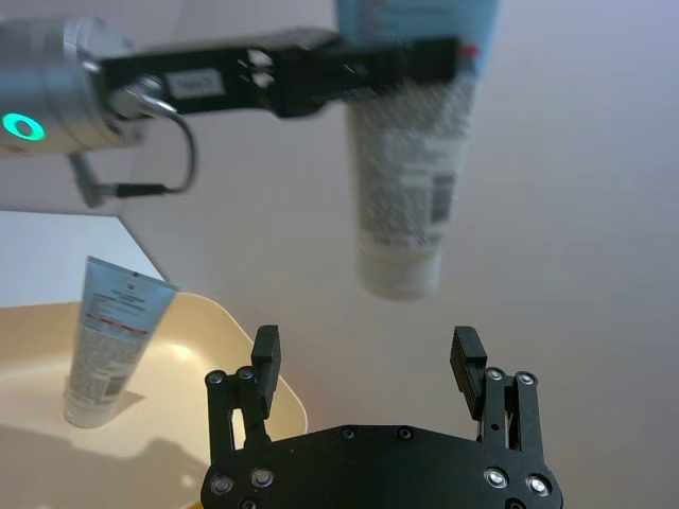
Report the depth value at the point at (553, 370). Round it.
Around 33 cm.
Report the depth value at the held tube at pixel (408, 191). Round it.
Around 20 cm.
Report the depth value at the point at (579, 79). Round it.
Around 31 cm.
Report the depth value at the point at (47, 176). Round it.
Around 66 cm.
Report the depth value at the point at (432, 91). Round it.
Around 18 cm.
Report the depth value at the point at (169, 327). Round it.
Around 54 cm.
